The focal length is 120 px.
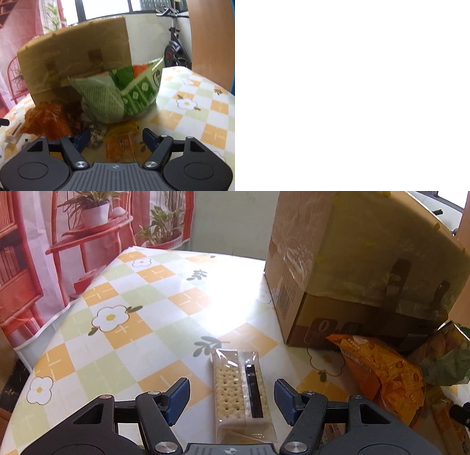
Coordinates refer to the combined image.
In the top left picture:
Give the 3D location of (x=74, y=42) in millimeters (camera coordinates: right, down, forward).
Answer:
(-86, -110, 218)

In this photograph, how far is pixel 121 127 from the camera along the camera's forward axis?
0.212 meters

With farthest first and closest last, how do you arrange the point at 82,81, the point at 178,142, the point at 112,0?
the point at 112,0 → the point at 82,81 → the point at 178,142

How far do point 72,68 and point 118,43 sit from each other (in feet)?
0.360

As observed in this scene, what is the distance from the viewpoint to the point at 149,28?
144.0 centimetres

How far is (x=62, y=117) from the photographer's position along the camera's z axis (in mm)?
205

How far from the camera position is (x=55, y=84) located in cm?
25.8

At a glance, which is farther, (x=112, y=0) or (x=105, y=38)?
(x=112, y=0)

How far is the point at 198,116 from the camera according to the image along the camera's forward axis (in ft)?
0.693

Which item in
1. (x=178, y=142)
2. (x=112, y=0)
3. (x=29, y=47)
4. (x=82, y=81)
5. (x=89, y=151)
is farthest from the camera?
(x=112, y=0)

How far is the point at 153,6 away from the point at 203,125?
192.4 centimetres

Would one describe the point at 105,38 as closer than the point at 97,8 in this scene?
Yes

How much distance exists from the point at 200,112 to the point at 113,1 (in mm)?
1852

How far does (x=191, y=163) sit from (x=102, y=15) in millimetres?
1878

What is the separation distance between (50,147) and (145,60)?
172.3cm

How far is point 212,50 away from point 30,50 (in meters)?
0.583

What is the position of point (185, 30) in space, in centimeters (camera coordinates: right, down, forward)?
(81.6, -80.0, 113.2)

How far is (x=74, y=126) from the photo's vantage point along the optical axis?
0.745ft

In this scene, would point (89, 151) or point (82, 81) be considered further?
point (89, 151)

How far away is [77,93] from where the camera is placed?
270 millimetres

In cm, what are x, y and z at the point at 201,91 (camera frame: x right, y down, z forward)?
(25.3, -1.6, 29.5)

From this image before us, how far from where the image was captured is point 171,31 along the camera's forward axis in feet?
3.784

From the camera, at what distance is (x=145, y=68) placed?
6.61 inches
